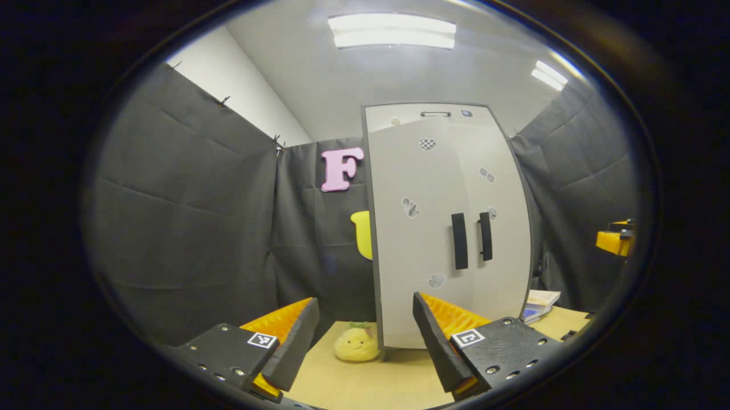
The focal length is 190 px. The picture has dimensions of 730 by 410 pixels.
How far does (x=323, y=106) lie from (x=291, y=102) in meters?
0.51

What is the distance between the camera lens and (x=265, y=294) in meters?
0.90

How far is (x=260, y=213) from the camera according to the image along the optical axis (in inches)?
41.77

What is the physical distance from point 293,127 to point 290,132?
19.2 cm

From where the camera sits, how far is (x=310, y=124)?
281.5cm

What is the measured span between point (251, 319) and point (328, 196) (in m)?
1.04

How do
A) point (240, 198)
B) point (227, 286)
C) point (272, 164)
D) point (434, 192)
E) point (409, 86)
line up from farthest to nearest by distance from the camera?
point (409, 86) > point (272, 164) > point (240, 198) > point (227, 286) > point (434, 192)

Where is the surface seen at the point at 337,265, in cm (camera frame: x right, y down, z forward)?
(-16.8, 41.1, 109.5)

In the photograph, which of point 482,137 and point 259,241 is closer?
point 482,137

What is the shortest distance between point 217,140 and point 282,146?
0.71 metres

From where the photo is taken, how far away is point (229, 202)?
80.5 cm

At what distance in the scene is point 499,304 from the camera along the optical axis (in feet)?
1.38

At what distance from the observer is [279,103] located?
6.498ft

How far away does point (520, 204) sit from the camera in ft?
1.56

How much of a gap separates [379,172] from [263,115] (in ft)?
6.45

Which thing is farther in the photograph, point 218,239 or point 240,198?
point 240,198

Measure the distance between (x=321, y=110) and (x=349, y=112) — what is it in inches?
17.93

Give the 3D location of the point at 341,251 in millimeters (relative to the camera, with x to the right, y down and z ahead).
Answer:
(-139, 311, 1115)

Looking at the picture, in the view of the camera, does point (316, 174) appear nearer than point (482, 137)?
No

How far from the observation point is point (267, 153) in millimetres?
1199

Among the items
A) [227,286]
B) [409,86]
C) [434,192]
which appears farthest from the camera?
[409,86]

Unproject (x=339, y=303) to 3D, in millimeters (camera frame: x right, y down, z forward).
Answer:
(-160, 713, 1046)

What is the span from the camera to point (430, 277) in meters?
0.48
